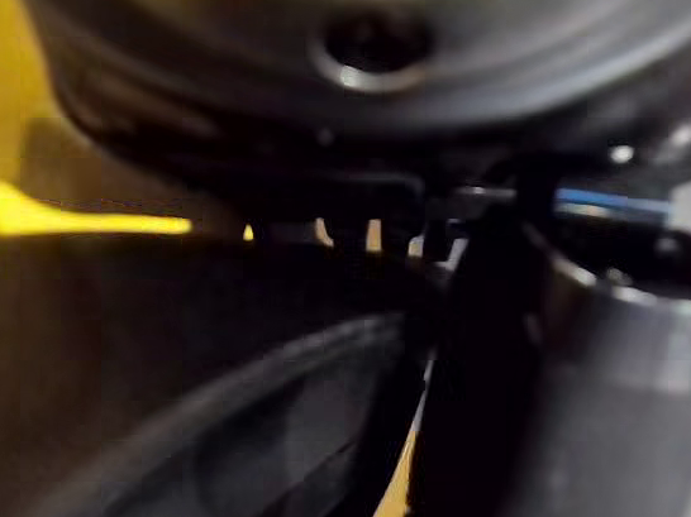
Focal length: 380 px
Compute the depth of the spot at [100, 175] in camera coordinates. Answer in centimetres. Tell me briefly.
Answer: It's 10.2cm away.
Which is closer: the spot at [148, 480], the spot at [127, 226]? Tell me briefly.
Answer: The closer one is the spot at [148, 480].
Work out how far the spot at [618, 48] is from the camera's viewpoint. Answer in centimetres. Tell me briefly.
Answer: It's 3.7cm away.
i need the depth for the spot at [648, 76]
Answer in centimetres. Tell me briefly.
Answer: Depth: 3.9cm.
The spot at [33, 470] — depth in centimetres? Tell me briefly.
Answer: I'd say 3.7cm.
